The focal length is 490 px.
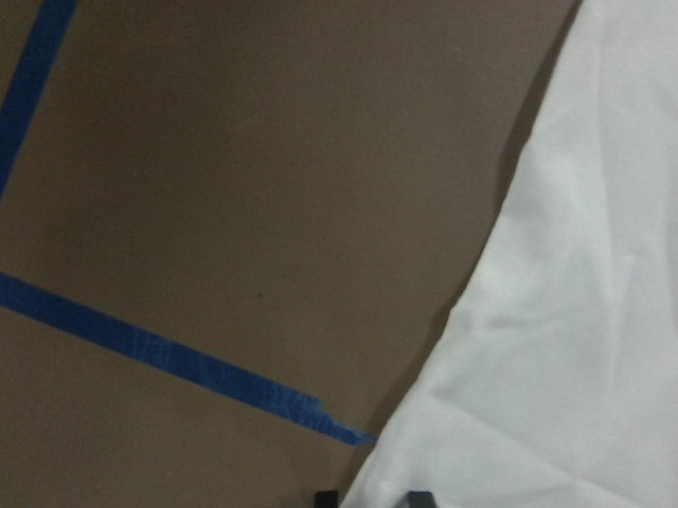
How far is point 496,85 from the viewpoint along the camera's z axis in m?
0.16

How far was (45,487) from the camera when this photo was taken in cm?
16.2

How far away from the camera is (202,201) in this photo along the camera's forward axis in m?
0.16

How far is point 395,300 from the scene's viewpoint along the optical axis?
0.528 feet

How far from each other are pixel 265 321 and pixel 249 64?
0.08 meters

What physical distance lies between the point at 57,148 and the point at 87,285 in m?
0.04

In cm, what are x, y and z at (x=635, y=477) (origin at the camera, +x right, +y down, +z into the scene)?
(10.1, 7.6, 16.8)

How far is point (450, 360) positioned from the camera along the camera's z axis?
163mm

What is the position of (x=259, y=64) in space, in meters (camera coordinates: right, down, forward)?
(-0.026, -0.062, 0.158)

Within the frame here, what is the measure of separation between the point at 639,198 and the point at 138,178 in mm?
165

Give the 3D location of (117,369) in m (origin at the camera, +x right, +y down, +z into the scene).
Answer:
(-0.073, 0.037, 0.161)

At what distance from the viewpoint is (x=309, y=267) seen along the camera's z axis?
16.1 cm

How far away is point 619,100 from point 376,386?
0.12m

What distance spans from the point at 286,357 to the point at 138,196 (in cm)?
7.1

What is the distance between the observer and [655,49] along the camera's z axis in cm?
16.3

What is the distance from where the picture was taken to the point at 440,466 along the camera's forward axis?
16.6 centimetres

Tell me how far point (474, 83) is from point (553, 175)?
4.0 cm

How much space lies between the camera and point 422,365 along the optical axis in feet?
0.53
